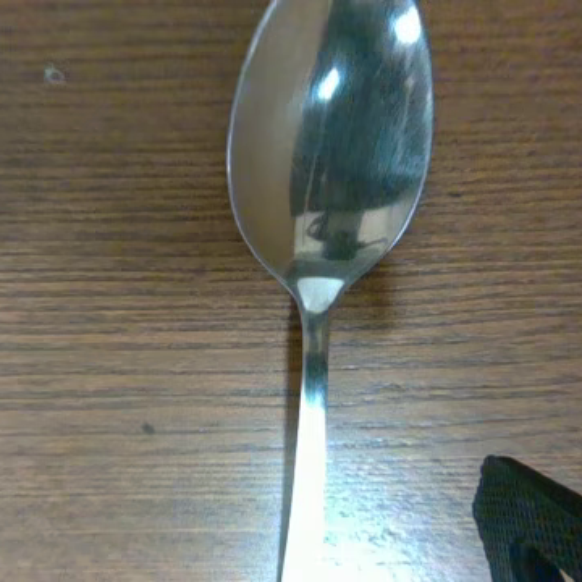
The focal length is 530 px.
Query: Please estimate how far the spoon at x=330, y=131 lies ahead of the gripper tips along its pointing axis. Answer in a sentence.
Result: Ignoring sideways offset, the spoon at x=330, y=131 is ahead of the fingertips along the approach axis by 2.8 cm.
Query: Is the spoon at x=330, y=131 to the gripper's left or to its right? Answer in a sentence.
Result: To grasp the spoon at x=330, y=131, the jaws have to slide right.
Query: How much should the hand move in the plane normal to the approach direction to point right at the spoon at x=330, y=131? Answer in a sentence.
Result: The sideways and vertical offset from the gripper's axis to the spoon at x=330, y=131 is 2.0 cm to the right and 5.7 cm up.
